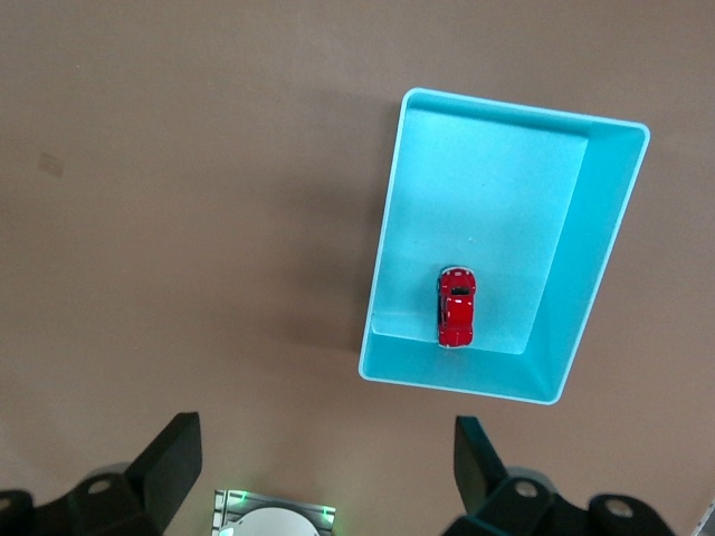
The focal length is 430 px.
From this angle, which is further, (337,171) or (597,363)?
(597,363)

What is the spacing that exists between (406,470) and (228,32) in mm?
638

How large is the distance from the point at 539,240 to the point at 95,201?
56.4 cm

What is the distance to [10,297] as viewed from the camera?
23.21 inches

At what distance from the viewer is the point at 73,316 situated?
59.6 centimetres

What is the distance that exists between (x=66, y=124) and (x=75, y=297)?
0.227 meters

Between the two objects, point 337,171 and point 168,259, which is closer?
point 337,171

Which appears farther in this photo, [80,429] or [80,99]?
[80,429]

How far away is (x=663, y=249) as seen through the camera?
54.3 cm

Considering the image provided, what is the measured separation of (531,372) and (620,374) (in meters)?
0.159

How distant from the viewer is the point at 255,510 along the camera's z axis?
68.9 cm

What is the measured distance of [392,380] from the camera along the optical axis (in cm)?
49.7

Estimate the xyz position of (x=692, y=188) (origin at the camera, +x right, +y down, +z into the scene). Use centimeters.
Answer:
(40.3, -9.9, 52.0)

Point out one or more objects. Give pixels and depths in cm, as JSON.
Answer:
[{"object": "toy", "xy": [456, 307], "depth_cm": 54.0}, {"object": "box", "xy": [610, 246], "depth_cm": 42.9}]

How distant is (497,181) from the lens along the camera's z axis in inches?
20.56

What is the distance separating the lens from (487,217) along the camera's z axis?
0.536m

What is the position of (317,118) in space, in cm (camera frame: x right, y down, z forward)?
(-5.0, -17.8, 50.9)

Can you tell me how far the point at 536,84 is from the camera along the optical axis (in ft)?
1.610
